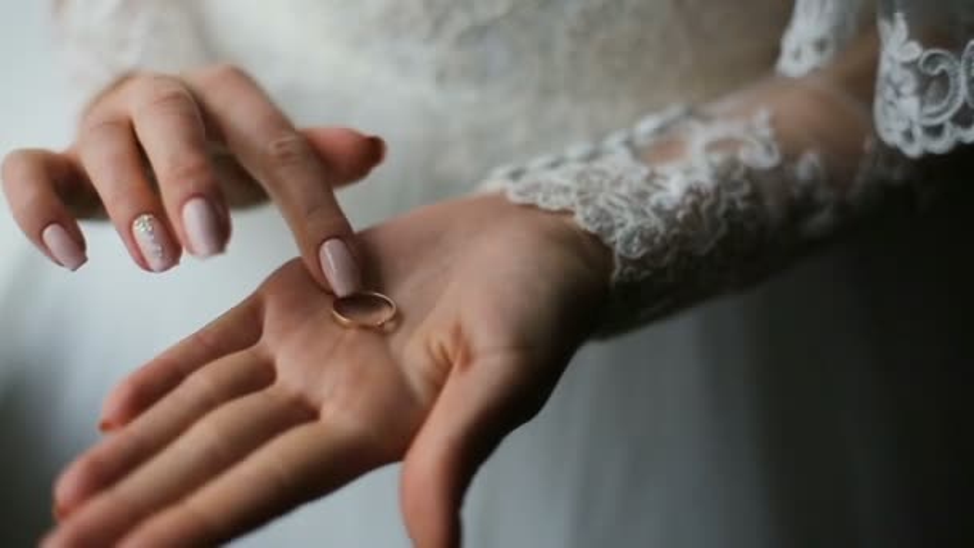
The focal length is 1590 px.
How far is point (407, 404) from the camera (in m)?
0.46
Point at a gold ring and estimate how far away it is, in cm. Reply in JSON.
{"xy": [364, 310], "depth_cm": 47.4}
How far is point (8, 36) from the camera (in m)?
0.58
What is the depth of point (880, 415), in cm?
62.2
